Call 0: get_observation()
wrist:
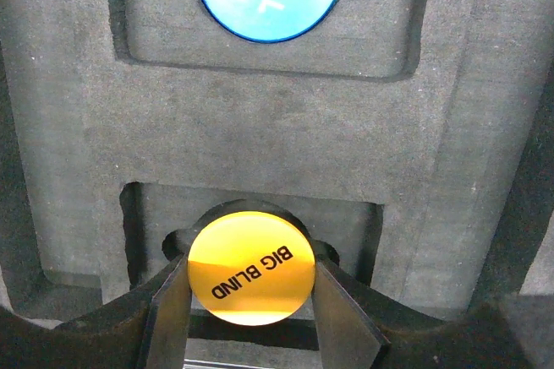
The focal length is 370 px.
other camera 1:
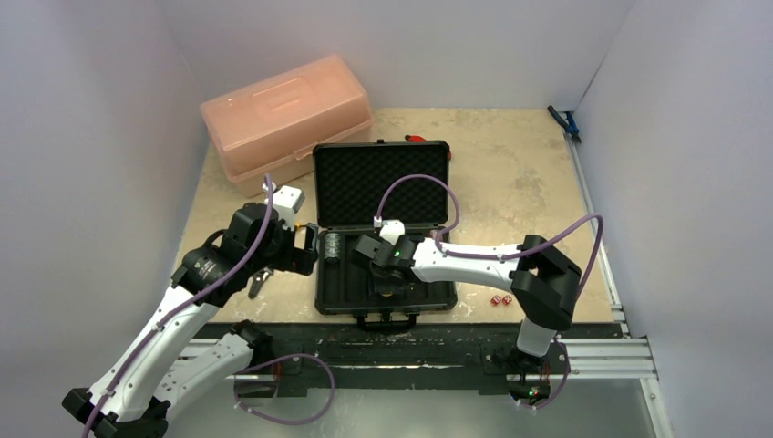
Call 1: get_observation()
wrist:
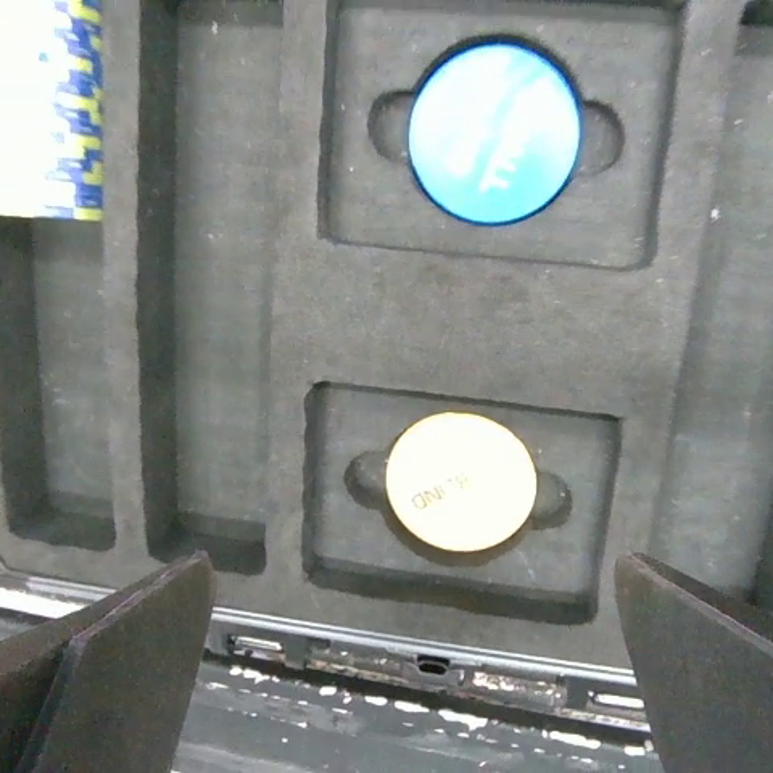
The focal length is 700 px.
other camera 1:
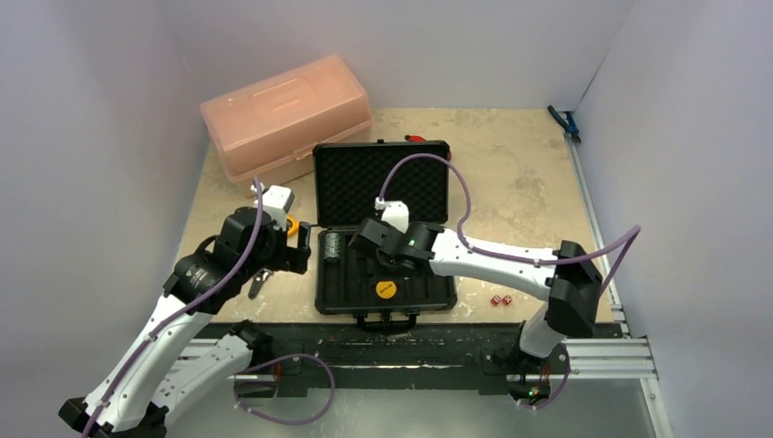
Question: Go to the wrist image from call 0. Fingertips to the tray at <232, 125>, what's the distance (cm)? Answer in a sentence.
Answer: I'd put it at 5.9 centimeters.

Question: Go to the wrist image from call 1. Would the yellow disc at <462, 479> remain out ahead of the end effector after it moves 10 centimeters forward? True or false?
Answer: False.

